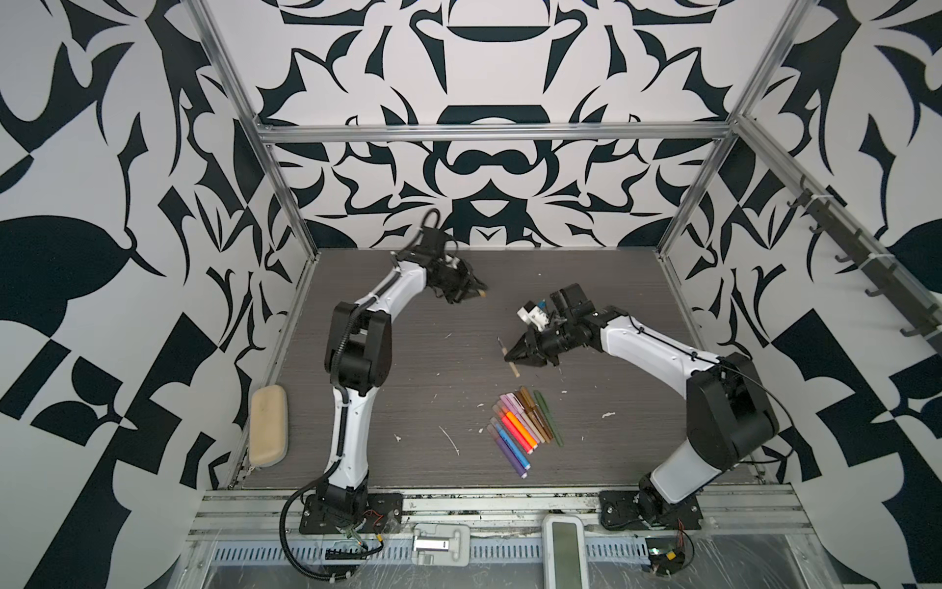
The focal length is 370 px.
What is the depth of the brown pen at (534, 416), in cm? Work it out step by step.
Edges: (516, 391), (551, 442)
Physical span ~ 13.8 cm
Span in pixels = sqrt((551 - 516)**2 + (442 - 391)**2) = 62 px
Depth = focal length * physical span / span in pixels = 370 * 13.8 / 62 = 82.4 cm
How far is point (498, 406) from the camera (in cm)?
88.9
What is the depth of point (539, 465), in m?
0.81
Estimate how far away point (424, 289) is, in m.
0.76
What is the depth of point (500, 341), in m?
0.88
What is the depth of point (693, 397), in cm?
47.6
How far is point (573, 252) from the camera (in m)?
1.23
